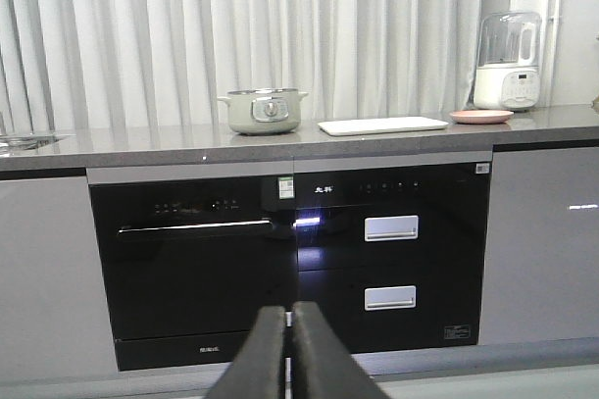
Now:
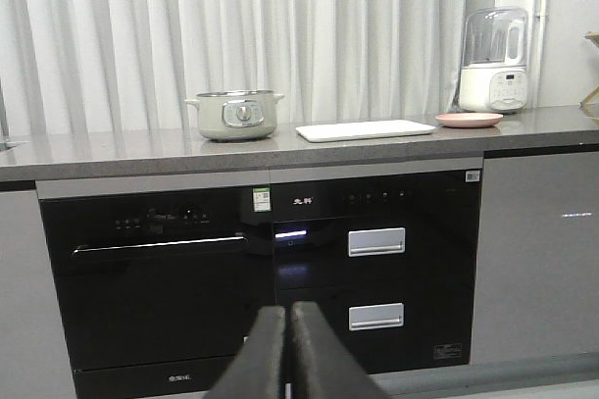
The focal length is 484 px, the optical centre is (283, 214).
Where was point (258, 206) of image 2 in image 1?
[282, 193]
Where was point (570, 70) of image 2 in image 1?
[582, 70]
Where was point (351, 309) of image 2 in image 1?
[367, 290]
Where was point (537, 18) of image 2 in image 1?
[551, 20]
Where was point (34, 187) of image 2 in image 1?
[85, 174]
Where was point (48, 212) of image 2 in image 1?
[96, 196]
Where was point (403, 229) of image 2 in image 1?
[416, 217]
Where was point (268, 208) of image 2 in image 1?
[291, 195]
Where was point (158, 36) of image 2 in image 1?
[192, 39]
